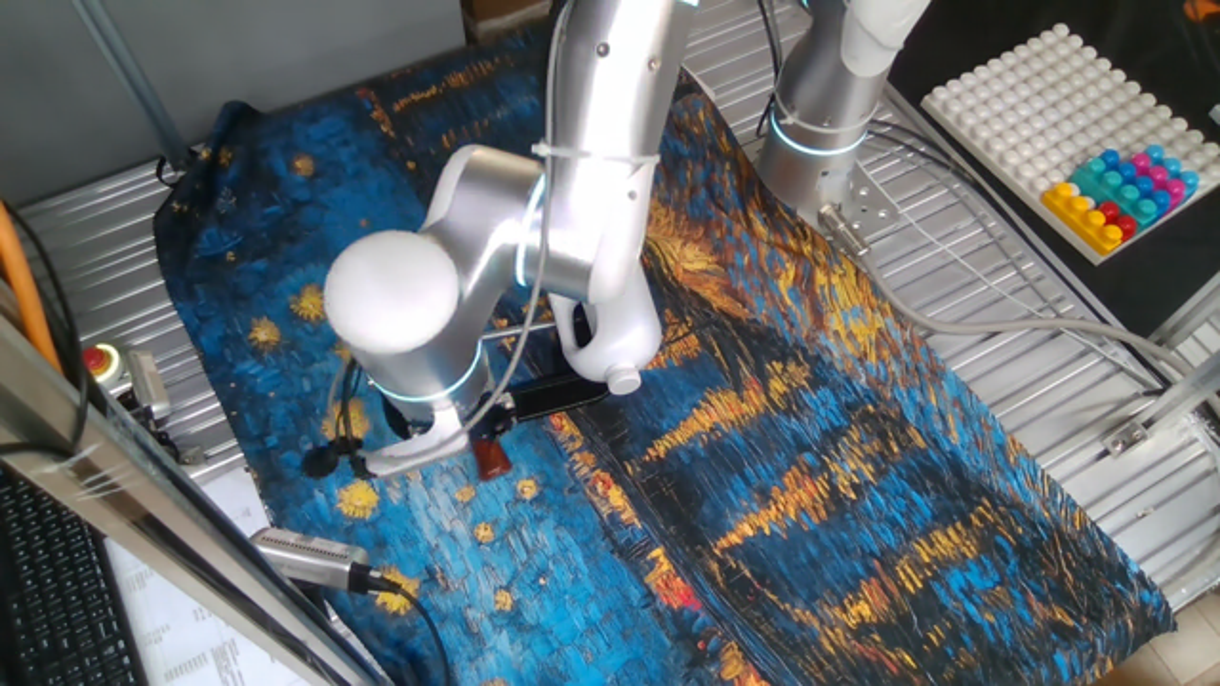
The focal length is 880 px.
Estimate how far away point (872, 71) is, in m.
0.999
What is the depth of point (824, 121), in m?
1.061
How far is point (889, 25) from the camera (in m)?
0.934
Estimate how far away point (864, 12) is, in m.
0.904
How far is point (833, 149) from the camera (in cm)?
110.4
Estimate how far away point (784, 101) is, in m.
1.084
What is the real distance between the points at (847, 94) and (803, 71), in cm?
5.8
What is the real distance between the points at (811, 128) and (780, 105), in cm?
5.2
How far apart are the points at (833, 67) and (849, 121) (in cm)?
8.8
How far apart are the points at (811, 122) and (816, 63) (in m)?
0.083
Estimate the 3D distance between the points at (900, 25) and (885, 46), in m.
0.027
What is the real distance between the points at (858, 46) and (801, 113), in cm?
13.1
